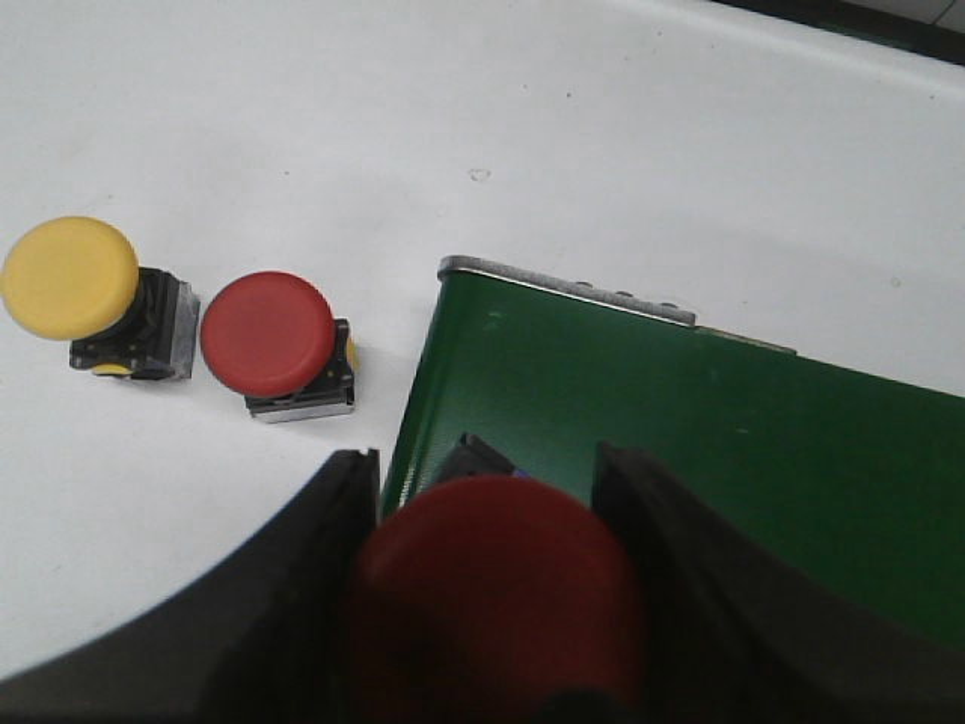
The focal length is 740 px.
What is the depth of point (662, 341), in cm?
22.8
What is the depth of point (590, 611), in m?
0.092
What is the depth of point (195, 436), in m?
0.283
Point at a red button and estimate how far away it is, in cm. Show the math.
Location: (498, 596)
Endpoints: (353, 599), (634, 599)
Span in the image = 634 − 353 = 281 px
Physical span ≈ 3.6 cm
Distance = focal length × physical span / span in the image = 740 × 3.6 / 281 = 9.5 cm
